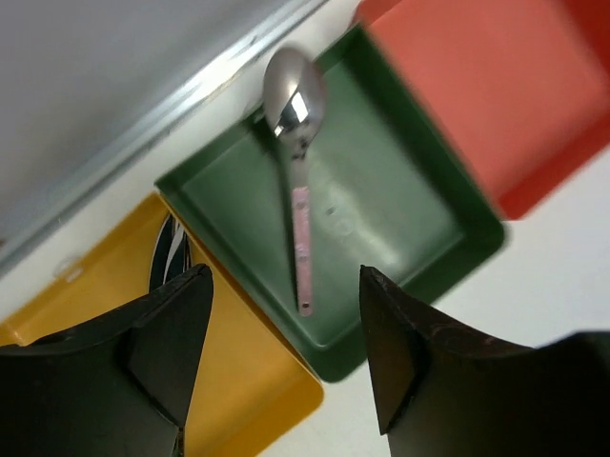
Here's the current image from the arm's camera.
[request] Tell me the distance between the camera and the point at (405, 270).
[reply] 335 mm
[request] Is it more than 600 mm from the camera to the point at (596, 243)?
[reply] nope
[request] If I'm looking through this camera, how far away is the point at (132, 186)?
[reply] 313 mm
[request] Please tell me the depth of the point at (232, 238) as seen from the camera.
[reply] 320 mm
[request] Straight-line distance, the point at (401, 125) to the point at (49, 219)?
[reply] 315 mm
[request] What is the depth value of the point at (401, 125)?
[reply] 311 mm
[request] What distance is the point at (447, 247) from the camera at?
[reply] 337 mm
